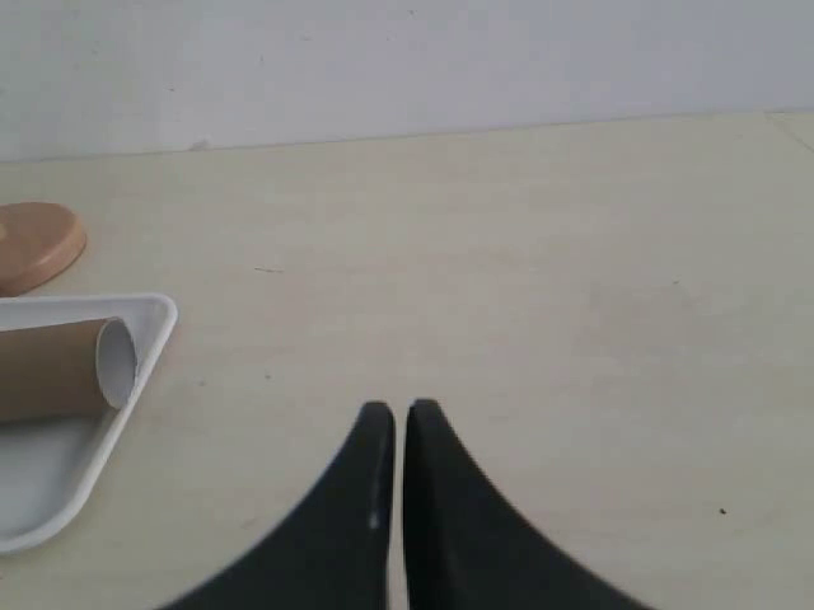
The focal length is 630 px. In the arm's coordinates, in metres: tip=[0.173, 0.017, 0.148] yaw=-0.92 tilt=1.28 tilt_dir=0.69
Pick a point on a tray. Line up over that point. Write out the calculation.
Tray: at (52, 458)
Spot straight below the gripper: below the picture
Offset right in the picture ≈ -0.200 m
Offset up in the picture ≈ 0.132 m
Picture right, in the arm's axes = (cos(yaw), sin(yaw)) = (cos(-0.92), sin(-0.92)) = (0.606, -0.796)
Picture up, in the arm's axes = (-sin(yaw), cos(yaw)) = (0.796, 0.606)
Move = offset right * picture right + offset up * picture up = -0.200 * (0.606, -0.796) + 0.132 * (0.796, 0.606) = (-0.016, 0.239) m
New position = tip + move = (0.173, 0.017) + (-0.016, 0.239) = (0.157, 0.256) m
Distance to move = sqrt((-0.016)^2 + 0.239^2) = 0.240 m
Lined up already (within 0.02 m)? 0.240 >= 0.02, so no
